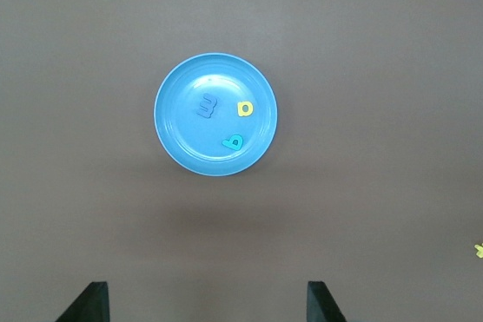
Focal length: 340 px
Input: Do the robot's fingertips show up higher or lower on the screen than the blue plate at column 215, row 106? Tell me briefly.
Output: The robot's fingertips are lower in the picture.
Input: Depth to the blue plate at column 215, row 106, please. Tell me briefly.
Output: Its depth is about 21.8 in.
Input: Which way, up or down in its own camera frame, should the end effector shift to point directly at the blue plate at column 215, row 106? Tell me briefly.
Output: Needs to go up.
